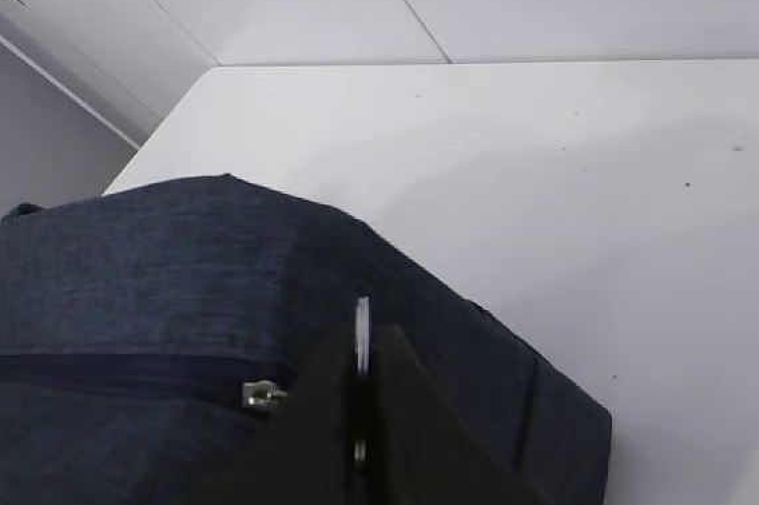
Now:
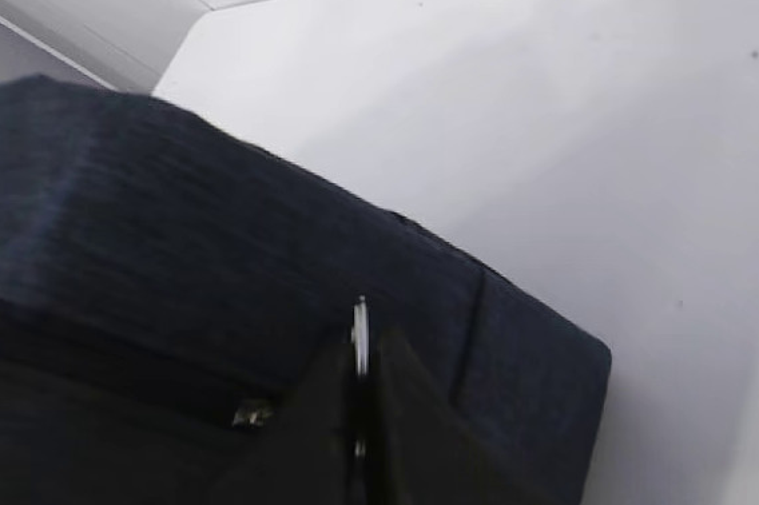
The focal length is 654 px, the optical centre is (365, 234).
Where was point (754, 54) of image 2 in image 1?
[689, 187]
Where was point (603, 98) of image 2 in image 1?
[568, 204]
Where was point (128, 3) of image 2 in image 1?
[139, 48]
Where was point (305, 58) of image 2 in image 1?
[308, 126]
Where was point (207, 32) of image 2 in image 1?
[212, 85]
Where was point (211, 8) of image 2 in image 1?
[219, 63]
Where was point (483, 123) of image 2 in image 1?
[466, 210]
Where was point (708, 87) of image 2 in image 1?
[652, 208]
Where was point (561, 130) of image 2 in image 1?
[532, 225]
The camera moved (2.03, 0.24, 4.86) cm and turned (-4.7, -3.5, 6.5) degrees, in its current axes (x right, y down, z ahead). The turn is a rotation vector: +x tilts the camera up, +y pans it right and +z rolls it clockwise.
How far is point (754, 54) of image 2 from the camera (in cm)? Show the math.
Match in image 1: (689, 187)
Lens distortion: small
Corrected for the turn = (689, 187) rotated by (4.7, 3.5, -6.5) degrees = (734, 90)
Parallax in y = 90 - 54 = 36 px
Pixels from centre = 90 - 234 = -144 px
Depth = (focal length * move down - pixels from centre * move ahead) / parallax = (654 * 0.24 - (-144) * 4.86) / 36 = (156.96 - (-699.84)) / 36 = 856.8 / 36 = 23.8 cm
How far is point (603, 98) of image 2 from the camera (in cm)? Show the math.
Match in image 1: (568, 204)
Lens distortion: small
Corrected for the turn = (568, 204) rotated by (4.7, 3.5, -6.5) degrees = (607, 123)
Parallax in y = 123 - 98 = 25 px
Pixels from centre = 123 - 234 = -111 px
Depth = (focal length * move down - pixels from centre * move ahead) / parallax = (654 * 0.24 - (-111) * 4.86) / 25 = (156.96 - (-539.46)) / 25 = 696.42 / 25 = 27.9 cm
